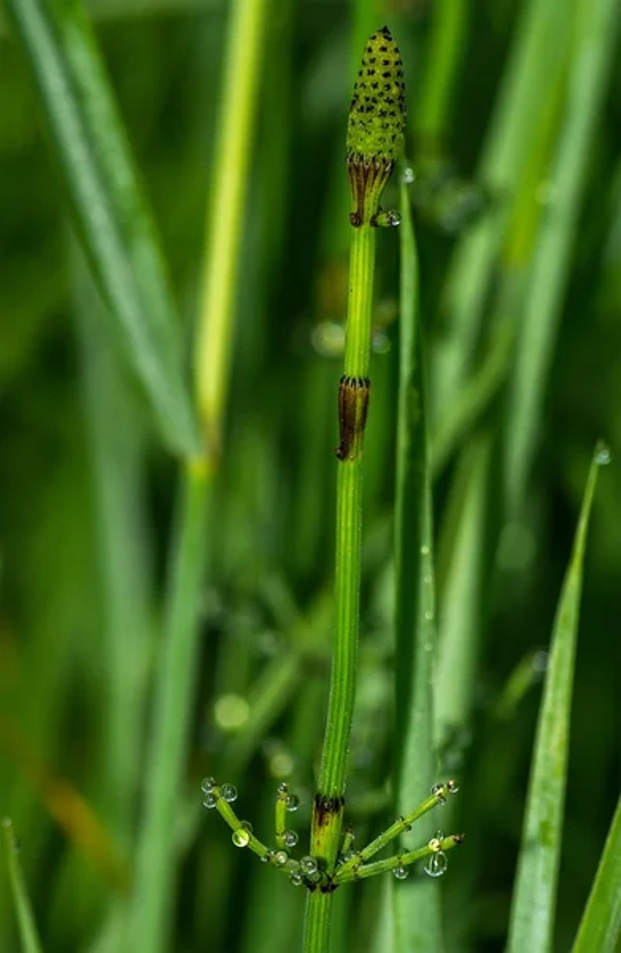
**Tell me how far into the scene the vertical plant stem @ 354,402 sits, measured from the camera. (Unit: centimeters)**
22.8

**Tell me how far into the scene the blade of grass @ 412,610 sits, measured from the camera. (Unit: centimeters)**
26.3

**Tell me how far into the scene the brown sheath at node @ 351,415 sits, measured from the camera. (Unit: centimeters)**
22.9

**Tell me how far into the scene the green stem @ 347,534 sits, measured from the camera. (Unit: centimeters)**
22.6

